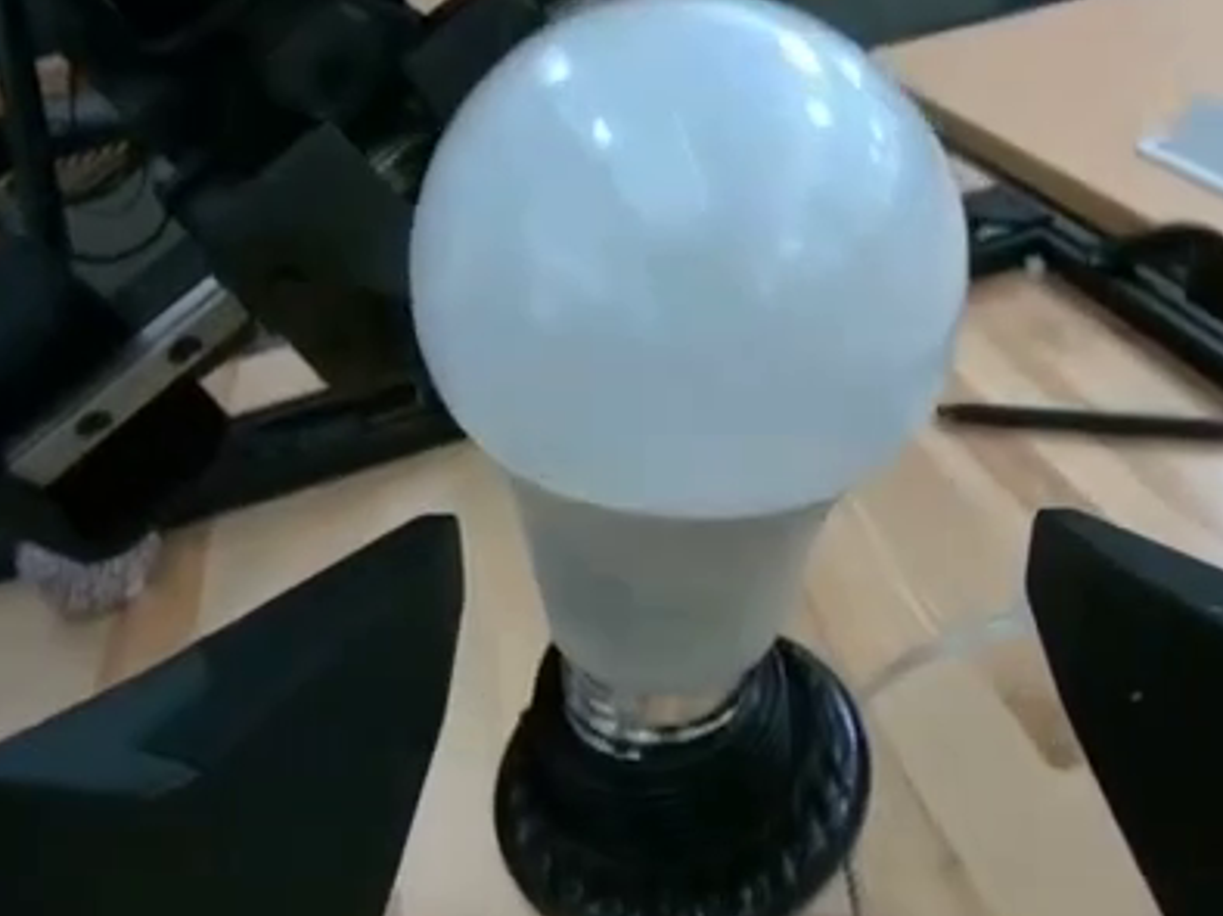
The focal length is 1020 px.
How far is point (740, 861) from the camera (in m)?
0.12
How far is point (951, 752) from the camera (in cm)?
35.7
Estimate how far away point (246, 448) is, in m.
0.56
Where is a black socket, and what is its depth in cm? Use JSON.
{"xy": [681, 771], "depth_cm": 12.5}
